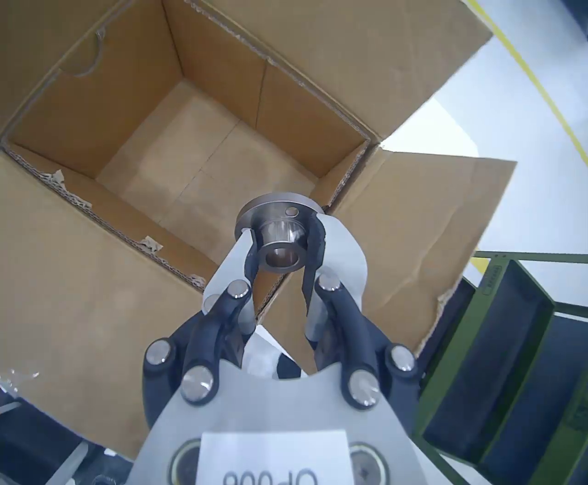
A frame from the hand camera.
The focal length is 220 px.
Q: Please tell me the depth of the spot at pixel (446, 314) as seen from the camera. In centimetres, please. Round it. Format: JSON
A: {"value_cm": 104}
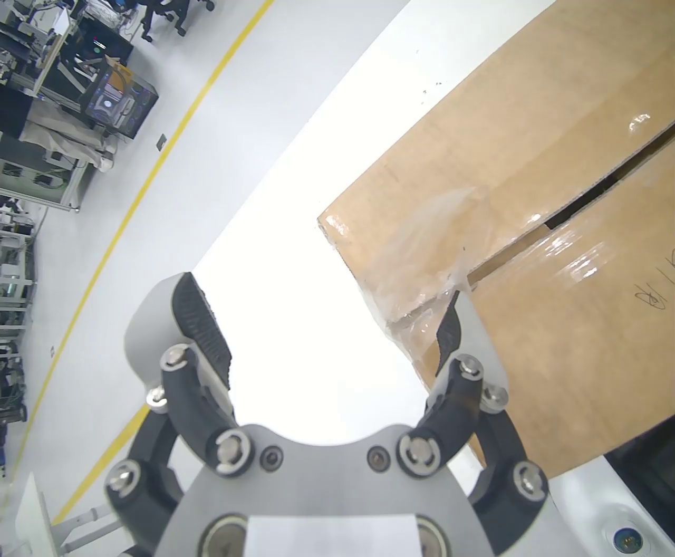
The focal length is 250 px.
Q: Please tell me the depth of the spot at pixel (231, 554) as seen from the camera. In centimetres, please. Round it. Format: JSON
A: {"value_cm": 5}
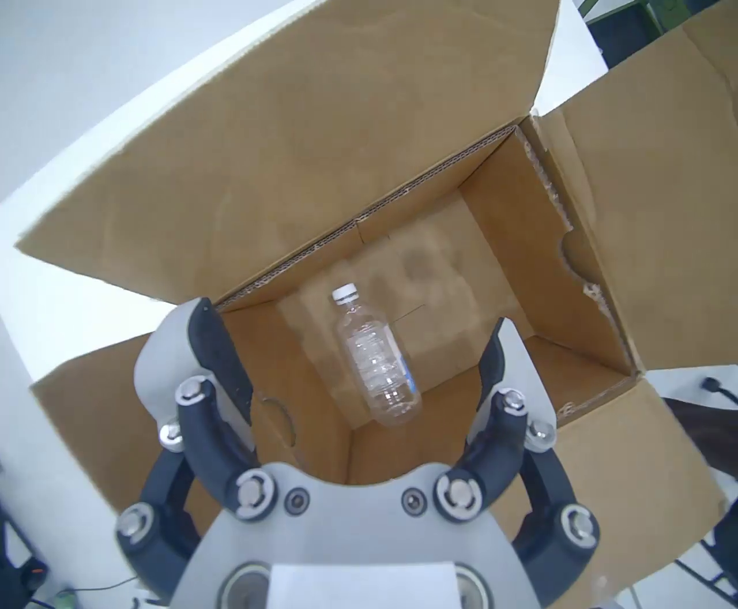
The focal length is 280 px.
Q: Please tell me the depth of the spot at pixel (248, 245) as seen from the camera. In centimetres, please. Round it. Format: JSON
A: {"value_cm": 19}
